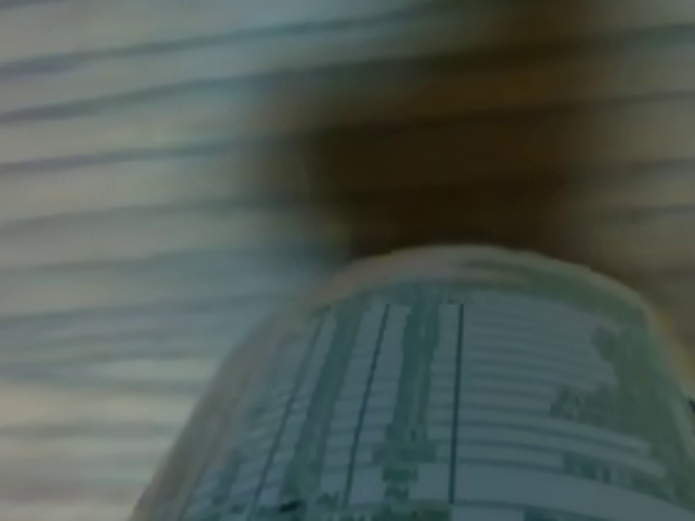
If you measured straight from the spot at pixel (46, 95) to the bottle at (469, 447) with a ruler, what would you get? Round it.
~9 cm.
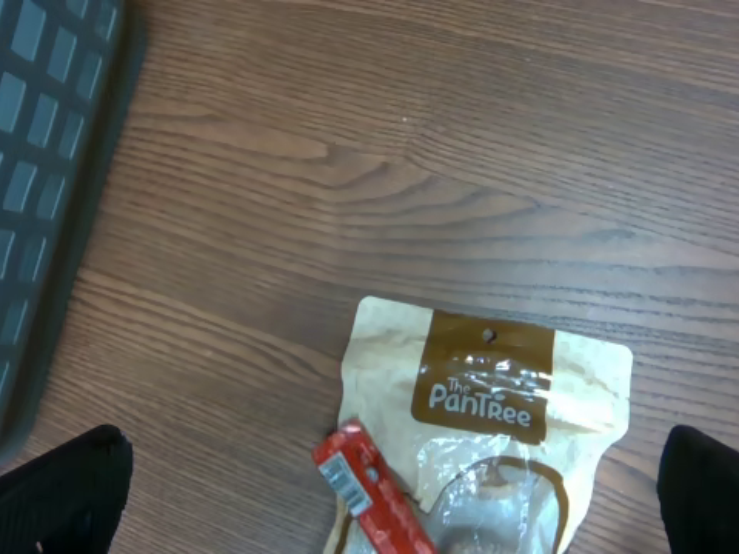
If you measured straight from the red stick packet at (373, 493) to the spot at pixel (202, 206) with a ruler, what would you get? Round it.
~20 cm.
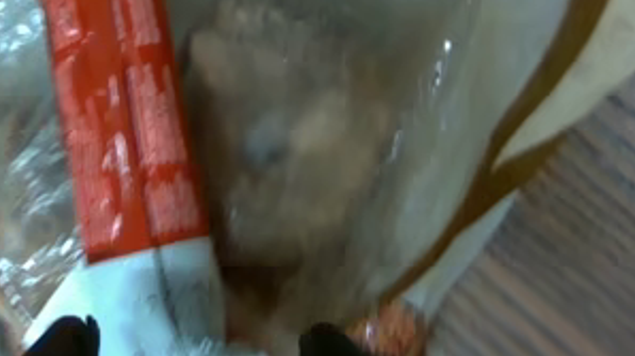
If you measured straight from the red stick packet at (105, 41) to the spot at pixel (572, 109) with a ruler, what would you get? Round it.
~8 cm.
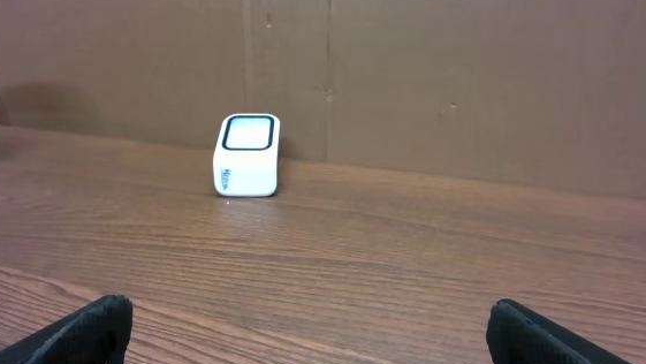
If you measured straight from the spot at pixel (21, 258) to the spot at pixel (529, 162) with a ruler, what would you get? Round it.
~68 cm.
